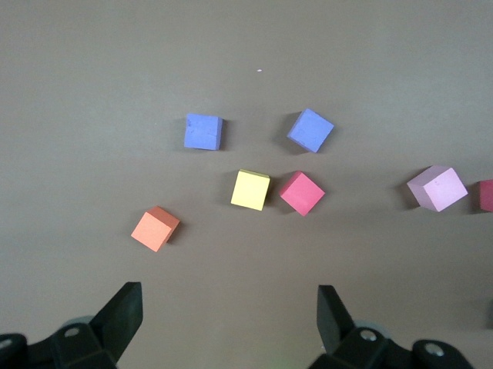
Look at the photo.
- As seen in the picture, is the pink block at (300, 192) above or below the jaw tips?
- above
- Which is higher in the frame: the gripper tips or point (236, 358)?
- the gripper tips
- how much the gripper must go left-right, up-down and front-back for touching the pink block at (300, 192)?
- 0.107 meters right, 0.018 meters up, 0.400 meters forward
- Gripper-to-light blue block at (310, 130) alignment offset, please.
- 0.122 meters right, 0.133 meters up
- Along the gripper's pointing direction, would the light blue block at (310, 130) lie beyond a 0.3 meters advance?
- yes
